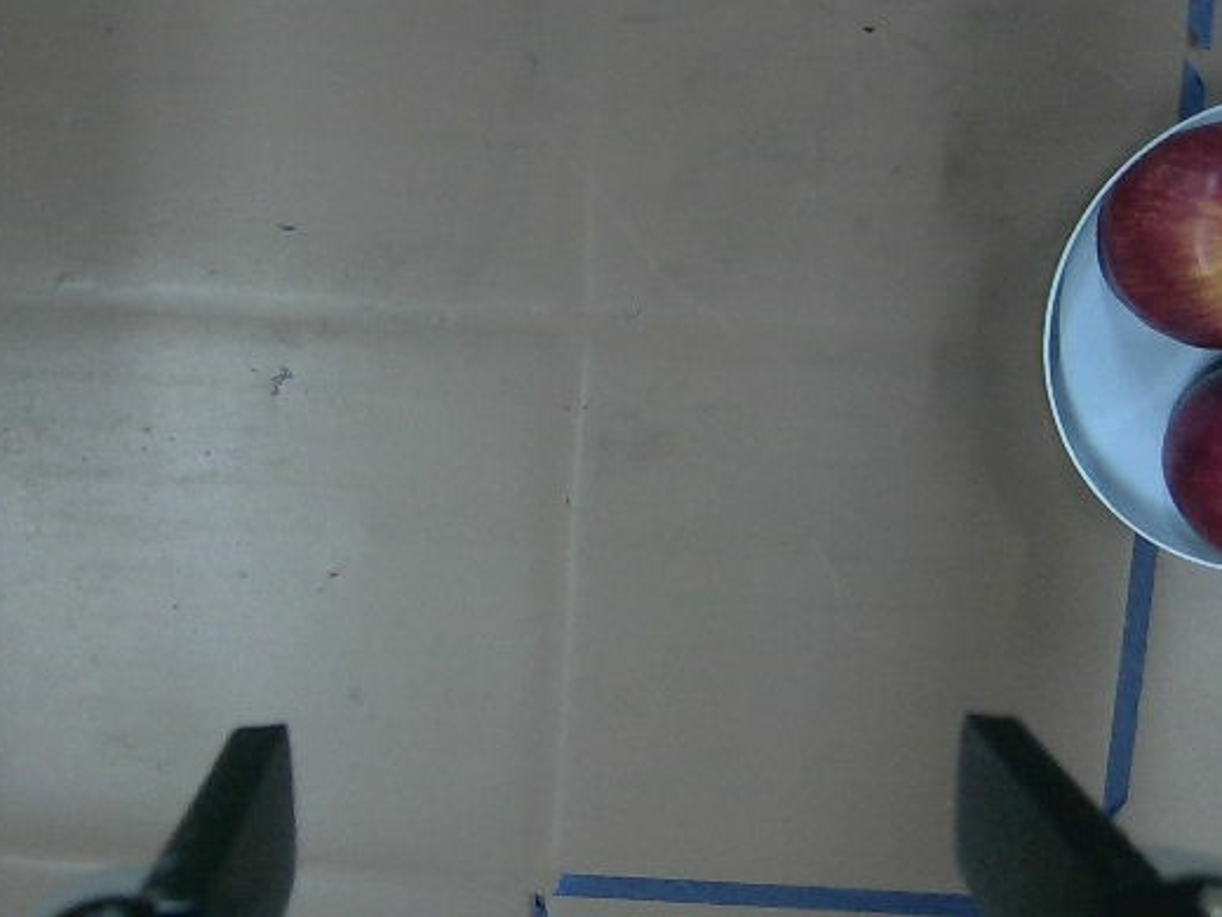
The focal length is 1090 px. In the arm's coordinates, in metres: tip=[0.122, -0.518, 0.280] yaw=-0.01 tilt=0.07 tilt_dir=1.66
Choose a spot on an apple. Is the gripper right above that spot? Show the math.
Apple: pixel (1194, 212)
Spot straight below the gripper: (580, 477)
Error right in the picture: about 0.200 m
Error up in the picture: about 0.093 m
Picture right, in the arm's axes = (cos(yaw), sin(yaw)) = (cos(-0.01), sin(-0.01)) = (1.000, -0.010)
Picture up, in the arm's axes = (-sin(yaw), cos(yaw)) = (0.010, 1.000)
Move = error right * picture right + error up * picture up = 0.200 * (1.000, -0.010) + 0.093 * (0.010, 1.000) = (0.201, 0.091) m
New position = tip + move = (0.122, -0.518) + (0.201, 0.091) = (0.323, -0.427) m
Length of the move = sqrt(0.201^2 + 0.091^2) = 0.221 m
Lined up (within 0.02 m)? 0.221 >= 0.02, so no
